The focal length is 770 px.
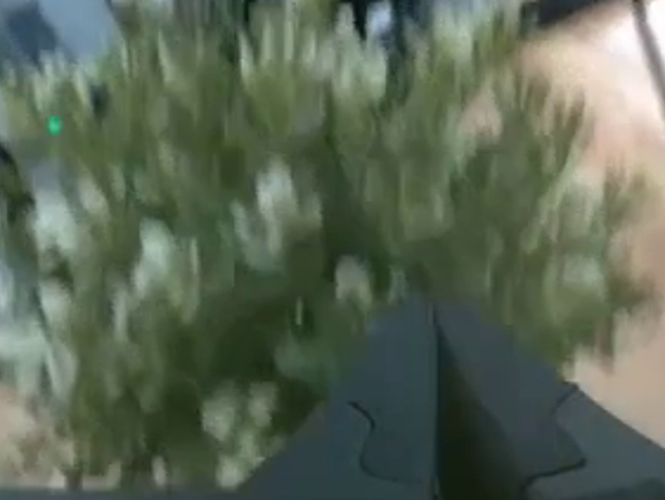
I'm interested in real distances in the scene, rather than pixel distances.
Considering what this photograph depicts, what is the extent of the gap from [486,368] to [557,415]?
0.01 meters

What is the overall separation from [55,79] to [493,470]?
13.6 centimetres

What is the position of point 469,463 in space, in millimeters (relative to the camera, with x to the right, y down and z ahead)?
(15, 22, 83)

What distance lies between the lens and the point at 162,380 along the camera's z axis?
5.67 inches

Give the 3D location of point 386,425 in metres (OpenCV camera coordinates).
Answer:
(0.005, 0.015, 0.069)

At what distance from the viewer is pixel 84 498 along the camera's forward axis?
0.120 feet

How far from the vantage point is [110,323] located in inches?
5.78

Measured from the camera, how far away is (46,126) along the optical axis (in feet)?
0.55

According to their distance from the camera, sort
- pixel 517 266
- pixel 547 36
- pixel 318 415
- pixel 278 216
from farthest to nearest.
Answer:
pixel 547 36 > pixel 517 266 > pixel 278 216 > pixel 318 415

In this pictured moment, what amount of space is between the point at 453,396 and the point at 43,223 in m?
0.10

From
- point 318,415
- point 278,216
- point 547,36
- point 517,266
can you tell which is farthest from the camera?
point 547,36

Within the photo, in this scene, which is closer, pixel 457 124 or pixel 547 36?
pixel 457 124

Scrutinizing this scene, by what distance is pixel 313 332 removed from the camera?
0.469ft

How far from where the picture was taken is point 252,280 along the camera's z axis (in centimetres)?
13.8

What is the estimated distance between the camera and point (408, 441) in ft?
0.22

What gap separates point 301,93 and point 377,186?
0.02 metres

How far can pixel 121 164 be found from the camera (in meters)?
0.16

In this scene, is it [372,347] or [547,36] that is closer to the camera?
[372,347]

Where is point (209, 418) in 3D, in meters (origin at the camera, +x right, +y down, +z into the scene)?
(-0.022, 0.031, 0.145)

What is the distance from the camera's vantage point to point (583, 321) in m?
0.16

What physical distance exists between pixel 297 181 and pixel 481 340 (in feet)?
0.23

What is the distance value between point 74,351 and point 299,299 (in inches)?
1.71
